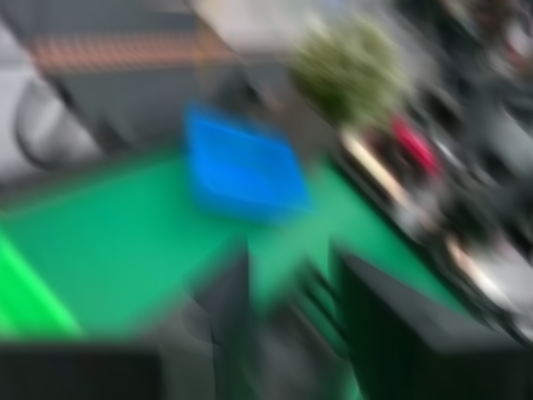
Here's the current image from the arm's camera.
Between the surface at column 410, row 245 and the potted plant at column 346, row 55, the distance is 0.36m.
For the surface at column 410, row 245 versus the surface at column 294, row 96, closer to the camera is the surface at column 294, row 96.
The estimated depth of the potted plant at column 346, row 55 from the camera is 0.46m.
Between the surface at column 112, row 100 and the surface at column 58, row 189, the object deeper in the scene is the surface at column 112, row 100.
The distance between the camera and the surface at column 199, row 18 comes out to 2.67m.
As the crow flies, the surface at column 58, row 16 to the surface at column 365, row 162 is 1.88m.
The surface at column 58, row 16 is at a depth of 1.81m.
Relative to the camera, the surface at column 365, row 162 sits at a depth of 0.71m.
